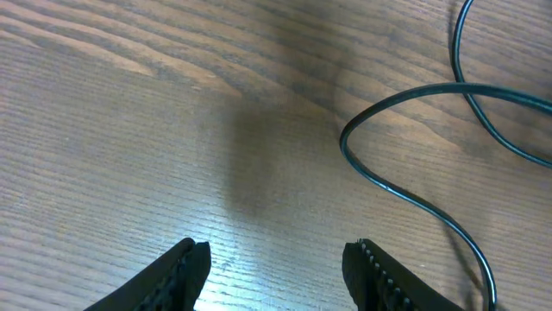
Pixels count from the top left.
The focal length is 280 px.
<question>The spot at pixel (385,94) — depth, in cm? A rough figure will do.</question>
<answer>20 centimeters.</answer>
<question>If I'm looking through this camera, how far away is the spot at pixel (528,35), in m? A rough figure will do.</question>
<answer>About 0.21 meters from the camera.</answer>
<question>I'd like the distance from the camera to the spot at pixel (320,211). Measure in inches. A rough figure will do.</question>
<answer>It's about 7 inches away.</answer>
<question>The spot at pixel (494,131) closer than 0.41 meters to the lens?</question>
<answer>yes</answer>
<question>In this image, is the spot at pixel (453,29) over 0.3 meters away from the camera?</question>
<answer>no</answer>
